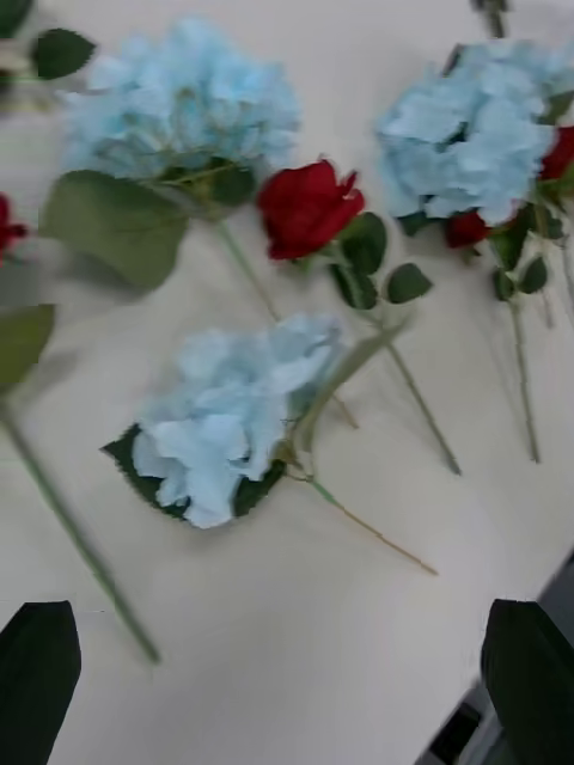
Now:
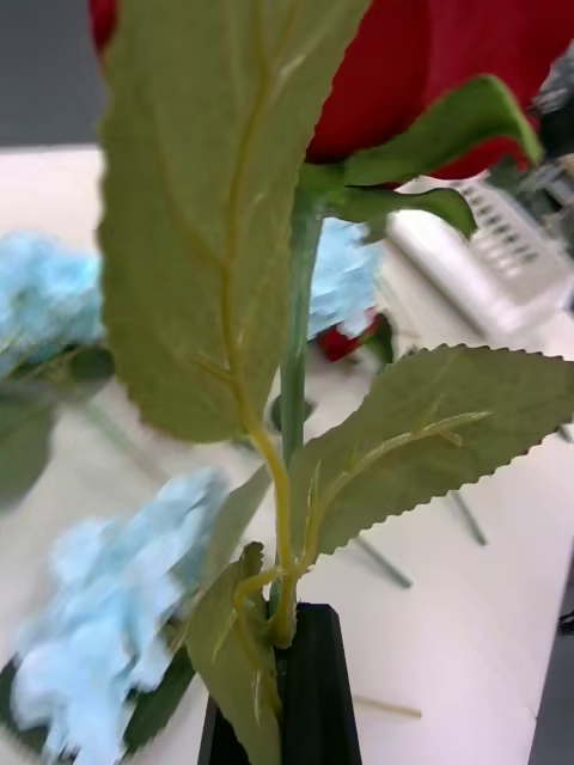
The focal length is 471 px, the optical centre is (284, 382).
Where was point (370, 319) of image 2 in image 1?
[512, 212]
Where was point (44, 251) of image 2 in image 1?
[220, 46]
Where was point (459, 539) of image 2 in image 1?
[518, 453]
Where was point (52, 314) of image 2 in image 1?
[211, 121]
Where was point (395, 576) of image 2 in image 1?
[450, 465]
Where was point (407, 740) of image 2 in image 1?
[419, 591]
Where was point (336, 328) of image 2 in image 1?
[477, 211]
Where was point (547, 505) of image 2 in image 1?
out of view
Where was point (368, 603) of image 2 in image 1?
[421, 478]
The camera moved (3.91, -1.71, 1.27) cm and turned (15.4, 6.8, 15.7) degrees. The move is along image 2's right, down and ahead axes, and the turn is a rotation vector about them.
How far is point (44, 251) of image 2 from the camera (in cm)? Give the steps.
Match in image 1: (220, 46)
Lens distortion: too large to triangulate
Depth by eye ≈ 30.9 cm
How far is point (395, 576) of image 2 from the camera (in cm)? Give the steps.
Match in image 1: (450, 465)
Lens distortion: small
Without the rotation = (450, 465) rotated by (-15.4, -6.8, -15.7) degrees = (434, 554)
Disparity in x = 434 − 395 = 39 px
Pixels from centre = 434 − 284 = 150 px
Depth = (focal length × move right − pixels from centre × move ahead) / disparity = (471 × 3.91 − 150 × 1.27) / 39 = (1841.61 − 190.5) / 39 = 1651.11 / 39 = 42.3 cm
